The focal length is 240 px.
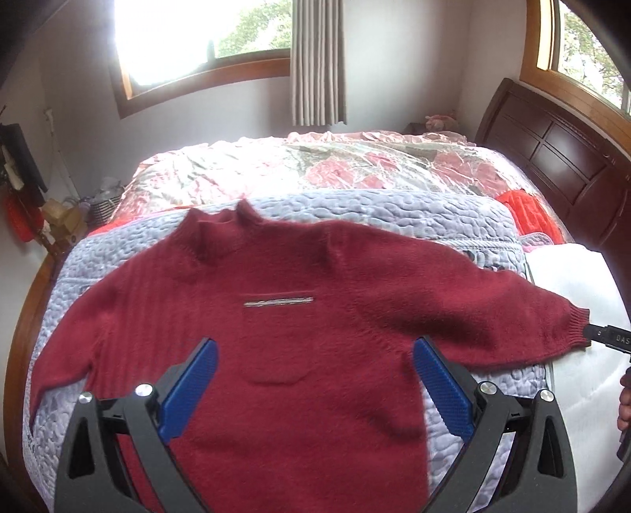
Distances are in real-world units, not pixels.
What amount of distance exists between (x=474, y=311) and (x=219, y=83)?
5.790 feet

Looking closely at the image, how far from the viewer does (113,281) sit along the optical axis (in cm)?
30.4

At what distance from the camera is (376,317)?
25.6 centimetres

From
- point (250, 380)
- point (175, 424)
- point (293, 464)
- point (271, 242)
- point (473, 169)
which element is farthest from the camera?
point (473, 169)

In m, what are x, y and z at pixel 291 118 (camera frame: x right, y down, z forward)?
(-0.152, -0.964, 1.336)

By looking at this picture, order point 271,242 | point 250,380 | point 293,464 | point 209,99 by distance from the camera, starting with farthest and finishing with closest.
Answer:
1. point 209,99
2. point 271,242
3. point 250,380
4. point 293,464

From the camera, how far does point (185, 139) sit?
139.5cm

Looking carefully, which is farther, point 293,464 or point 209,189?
point 209,189

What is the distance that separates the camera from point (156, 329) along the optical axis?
266 millimetres

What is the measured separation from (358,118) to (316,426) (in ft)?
5.475

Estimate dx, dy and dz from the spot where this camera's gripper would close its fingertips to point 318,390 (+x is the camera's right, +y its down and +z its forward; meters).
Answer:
(0.003, 0.088, 0.092)

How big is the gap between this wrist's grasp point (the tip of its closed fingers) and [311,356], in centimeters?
12.7

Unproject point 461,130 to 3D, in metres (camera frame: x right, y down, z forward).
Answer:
(0.985, -0.935, 1.215)

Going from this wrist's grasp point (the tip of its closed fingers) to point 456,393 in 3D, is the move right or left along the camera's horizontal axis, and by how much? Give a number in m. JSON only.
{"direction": "right", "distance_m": 0.050}

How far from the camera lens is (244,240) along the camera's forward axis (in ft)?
1.022

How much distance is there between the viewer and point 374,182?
0.802 meters

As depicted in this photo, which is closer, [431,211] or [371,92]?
[431,211]

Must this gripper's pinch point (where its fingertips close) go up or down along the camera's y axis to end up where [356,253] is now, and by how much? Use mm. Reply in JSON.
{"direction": "up", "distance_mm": 54}

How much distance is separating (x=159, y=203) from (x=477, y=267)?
1011mm

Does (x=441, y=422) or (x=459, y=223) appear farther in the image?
(x=459, y=223)

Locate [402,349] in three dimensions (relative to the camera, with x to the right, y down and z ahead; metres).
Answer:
(0.091, 0.084, 0.233)

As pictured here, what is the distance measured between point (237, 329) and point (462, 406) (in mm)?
249

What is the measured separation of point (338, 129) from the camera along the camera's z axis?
142.0cm

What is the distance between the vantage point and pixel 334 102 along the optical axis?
4.038 ft

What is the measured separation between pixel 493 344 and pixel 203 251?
40.1cm

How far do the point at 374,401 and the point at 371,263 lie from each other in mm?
159

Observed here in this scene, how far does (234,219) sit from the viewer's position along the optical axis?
1.072ft
